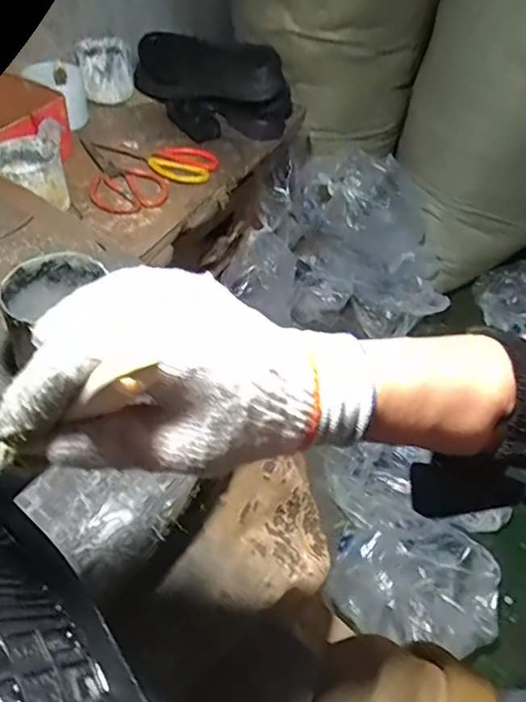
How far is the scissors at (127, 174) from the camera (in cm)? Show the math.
Edge pixels: (80, 138), (165, 202)
True size across the line of sight ≈ 15.9 cm
Size in pixels = √((165 − 80)² + (202 − 138)²) = 106 px
Focal length ≈ 540 px
Distance from the camera = focal length × true size ÷ size in pixels = 540 × 15.9 ÷ 106 = 81.0 cm
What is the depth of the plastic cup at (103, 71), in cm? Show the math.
Edge pixels: (104, 36), (104, 105)
True size across the line of sight ≈ 12.4 cm
Size in pixels = 105 − 36 = 69 px
Distance from the camera = focal length × true size ÷ size in pixels = 540 × 12.4 ÷ 69 = 97.0 cm
